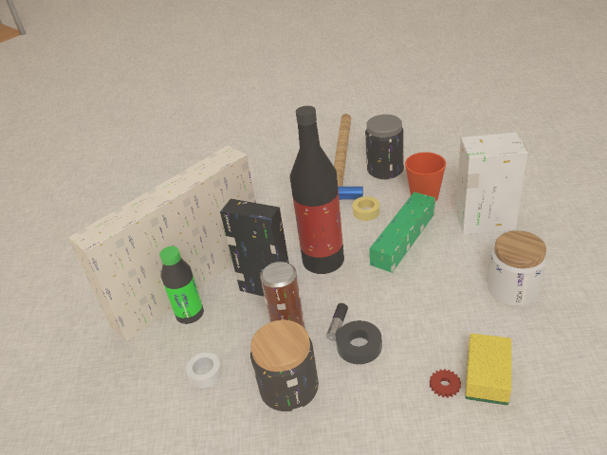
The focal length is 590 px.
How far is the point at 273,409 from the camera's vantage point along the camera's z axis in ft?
2.740

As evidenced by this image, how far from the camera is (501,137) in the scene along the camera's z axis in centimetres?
101.2

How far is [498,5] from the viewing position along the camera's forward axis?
1921 mm

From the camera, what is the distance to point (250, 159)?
53.45 inches

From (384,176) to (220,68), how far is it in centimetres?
76.6

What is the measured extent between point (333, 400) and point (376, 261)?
278 mm

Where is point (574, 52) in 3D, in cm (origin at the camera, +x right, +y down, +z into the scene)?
(73.7, -47.6, 160.2)

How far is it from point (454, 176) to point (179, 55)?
105.0 cm

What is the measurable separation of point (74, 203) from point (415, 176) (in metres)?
0.731

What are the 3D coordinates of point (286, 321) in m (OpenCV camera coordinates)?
(-0.023, 0.131, 0.826)

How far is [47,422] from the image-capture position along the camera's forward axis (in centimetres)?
86.9

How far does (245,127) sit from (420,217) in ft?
1.922

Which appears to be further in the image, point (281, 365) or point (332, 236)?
point (332, 236)

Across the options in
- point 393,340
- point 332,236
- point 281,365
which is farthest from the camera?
point 332,236

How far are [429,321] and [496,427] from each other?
0.656 feet

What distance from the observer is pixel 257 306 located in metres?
1.000

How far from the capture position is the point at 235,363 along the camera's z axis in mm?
913

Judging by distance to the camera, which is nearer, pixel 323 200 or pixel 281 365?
pixel 281 365

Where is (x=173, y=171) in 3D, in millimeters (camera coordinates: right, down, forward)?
(-295, -128, 1356)

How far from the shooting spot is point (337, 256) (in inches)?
40.57

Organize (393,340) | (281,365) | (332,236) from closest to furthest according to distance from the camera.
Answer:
(281,365) < (393,340) < (332,236)

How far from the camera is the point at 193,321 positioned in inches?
38.89
